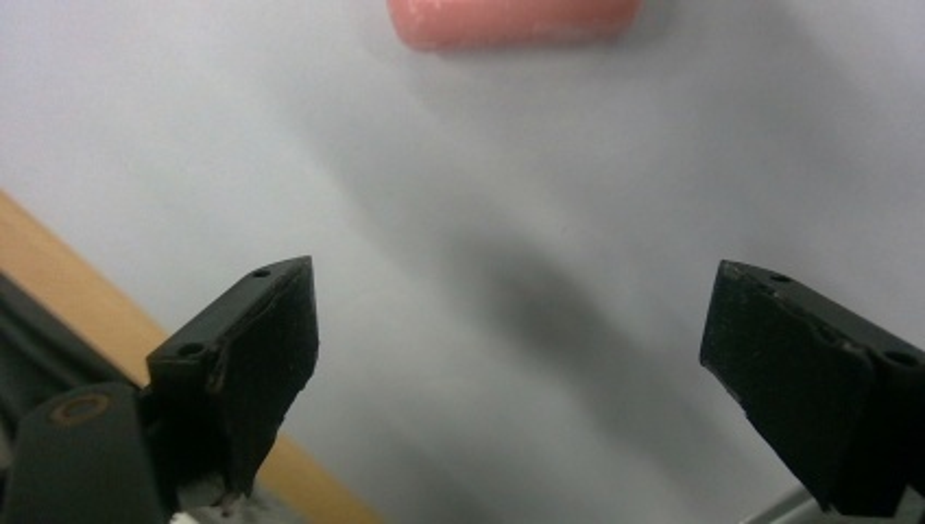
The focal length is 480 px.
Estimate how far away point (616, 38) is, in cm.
11.5
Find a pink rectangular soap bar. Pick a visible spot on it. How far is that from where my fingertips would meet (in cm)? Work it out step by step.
Where the fingertips would meet: pixel (499, 289), depth: about 11.2 cm
Pink rectangular soap bar: pixel (437, 25), depth: about 9.7 cm
Forward = object depth - fingertip depth = 9.7 - 11.2 = -1.5 cm
Right of the fingertips: about -1.4 cm
Down from the fingertips: about -5.5 cm
Distance = sqrt(forward^2 + right^2 + down^2) = sqrt((-1.5)^2 + (-1.4)^2 + (-5.5)^2) = 5.9 cm
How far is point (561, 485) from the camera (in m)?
0.147
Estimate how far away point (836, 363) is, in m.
0.064
